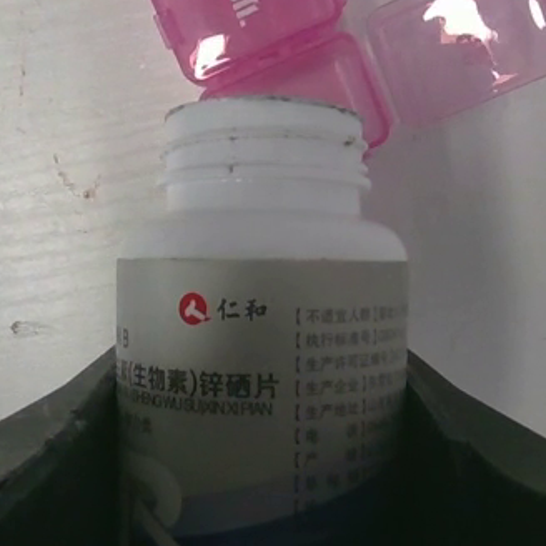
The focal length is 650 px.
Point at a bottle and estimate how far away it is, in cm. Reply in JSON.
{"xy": [260, 355], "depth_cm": 9.1}
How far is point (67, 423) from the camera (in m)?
0.093
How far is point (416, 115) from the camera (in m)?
0.145
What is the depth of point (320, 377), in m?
0.093
